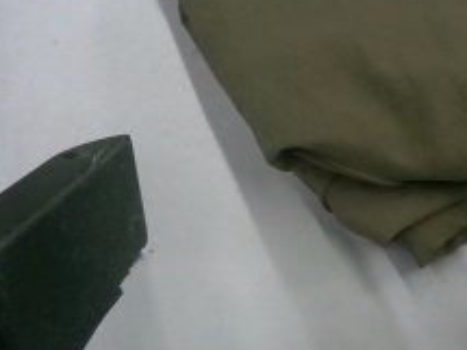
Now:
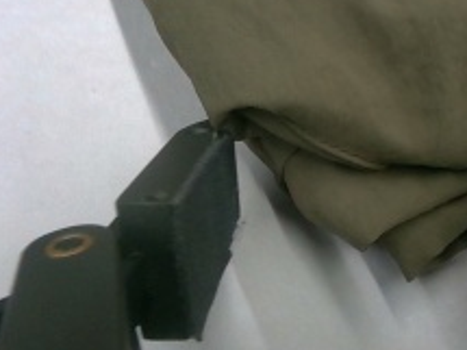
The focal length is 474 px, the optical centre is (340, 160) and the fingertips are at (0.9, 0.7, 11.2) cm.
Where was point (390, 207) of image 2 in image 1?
[402, 213]
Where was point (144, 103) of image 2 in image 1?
[220, 153]
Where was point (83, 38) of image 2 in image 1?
[174, 109]
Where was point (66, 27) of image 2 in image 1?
[161, 102]
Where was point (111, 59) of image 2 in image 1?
[195, 123]
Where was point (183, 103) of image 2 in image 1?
[248, 150]
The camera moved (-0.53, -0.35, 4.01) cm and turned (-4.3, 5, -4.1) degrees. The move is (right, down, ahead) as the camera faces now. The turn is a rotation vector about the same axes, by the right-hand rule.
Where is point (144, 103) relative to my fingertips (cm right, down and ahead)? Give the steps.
In image 1: (220, 153)
Lens distortion: small
Corrected for the turn = (220, 153) rotated by (4.3, -5, 4.1) degrees = (176, 106)
Shift in x = 176 - 144 = 32 px
Pixels from centre = 176 - 340 = -164 px
Depth = (focal length · move right - pixels from centre · move ahead) / shift = (474 · (-0.53) - (-164) · 4.01) / 32 = (-251.22 - (-657.64)) / 32 = 406.42 / 32 = 12.7 cm
Right of the camera = (x - centre x) · depth / focal length = (144 - 340) · 12.7 / 474 = -5.3 cm
Down from the camera = (y - centre y) · depth / focal length = (103 - 160) · 12.7 / 474 = -1.5 cm
Offset = (right, down, depth) - fingertips = (-5.3, -1.5, 12.7) - (0.9, 0.7, 11.2) = (-6.2, -2.2, 1.5) cm
Between the fingers? no
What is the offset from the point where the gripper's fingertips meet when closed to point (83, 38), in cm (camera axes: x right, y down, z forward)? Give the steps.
In image 1: (174, 109)
Lens distortion: small
Corrected for the turn = (174, 109) rotated by (4.3, -5, 4.1) degrees = (129, 56)
Shift in x = 129 - 83 = 46 px
Pixels from centre = 129 - 340 = -211 px
Depth = (focal length · move right - pixels from centre · move ahead) / shift = (474 · (-0.53) - (-211) · 4.01) / 46 = (-251.22 - (-846.11)) / 46 = 594.89 / 46 = 12.9 cm
Right of the camera = (x - centre x) · depth / focal length = (83 - 340) · 12.9 / 474 = -7.0 cm
Down from the camera = (y - centre y) · depth / focal length = (38 - 160) · 12.9 / 474 = -3.3 cm
Offset = (right, down, depth) - fingertips = (-7.0, -3.3, 12.9) - (0.9, 0.7, 11.2) = (-7.9, -4.0, 1.7) cm
Between the fingers? no
